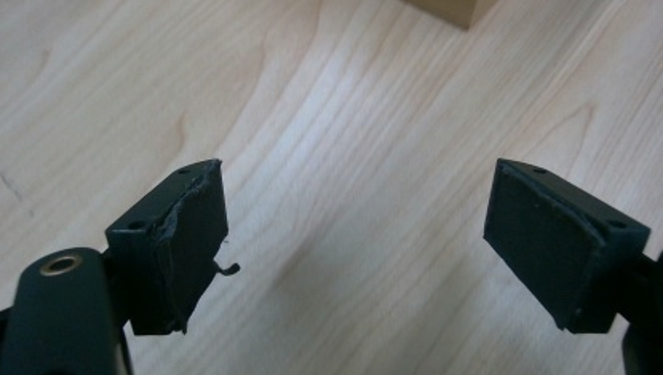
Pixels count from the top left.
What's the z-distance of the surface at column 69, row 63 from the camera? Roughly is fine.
Roughly 17 centimeters

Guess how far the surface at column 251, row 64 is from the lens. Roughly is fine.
Roughly 16 centimeters

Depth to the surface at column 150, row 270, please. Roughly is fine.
Roughly 6 centimeters

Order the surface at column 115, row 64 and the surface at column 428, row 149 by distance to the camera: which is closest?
The surface at column 428, row 149

